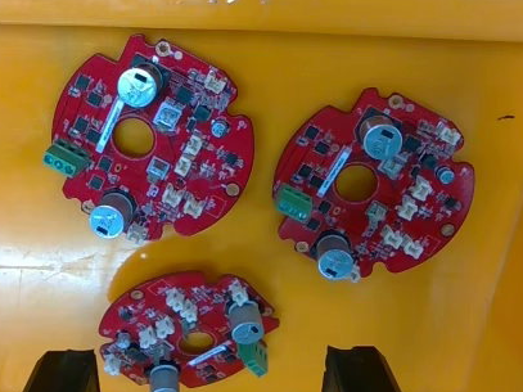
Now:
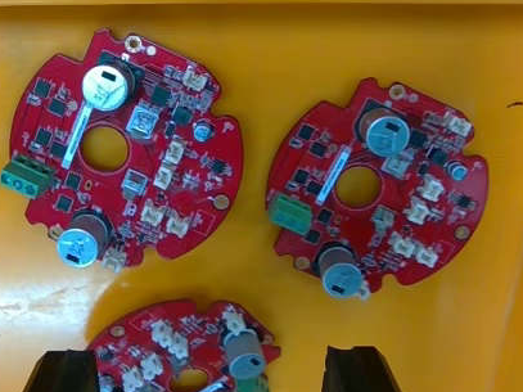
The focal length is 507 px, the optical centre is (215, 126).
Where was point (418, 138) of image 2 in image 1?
[412, 143]
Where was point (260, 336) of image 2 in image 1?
[261, 307]
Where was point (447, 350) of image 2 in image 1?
[431, 333]
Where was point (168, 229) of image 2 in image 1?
[185, 210]
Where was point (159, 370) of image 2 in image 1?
[171, 331]
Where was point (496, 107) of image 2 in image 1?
[488, 119]
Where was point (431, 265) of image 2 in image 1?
[416, 256]
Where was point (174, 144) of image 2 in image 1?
[194, 138]
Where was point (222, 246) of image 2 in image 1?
[232, 227]
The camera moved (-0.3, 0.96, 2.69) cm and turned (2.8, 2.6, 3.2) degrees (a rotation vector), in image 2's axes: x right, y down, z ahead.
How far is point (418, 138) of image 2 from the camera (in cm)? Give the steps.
Match in image 1: (412, 143)
Lens distortion: small
With the camera's turn undone = (412, 143) rotated by (-2.8, -2.6, -3.2) degrees = (388, 157)
Parallax in x = 388 - 418 = -30 px
Pixels from centre = 388 - 215 = 173 px
Depth = (focal length * move right - pixels from centre * move ahead) / parallax = (507 * (-0.3) - 173 * 2.69) / (-30) = (-152.1 - 465.37) / (-30) = -617.47 / (-30) = 20.6 cm
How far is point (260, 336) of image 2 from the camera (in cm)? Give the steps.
Match in image 1: (261, 307)
Lens distortion: small
With the camera's turn undone = (261, 307) rotated by (-2.8, -2.6, -3.2) degrees = (249, 332)
Parallax in x = 249 - 260 = -11 px
Pixels from centre = 249 - 215 = 34 px
Depth = (focal length * move right - pixels from centre * move ahead) / parallax = (507 * (-0.3) - 34 * 2.69) / (-11) = (-152.1 - 91.46) / (-11) = -243.56 / (-11) = 22.1 cm
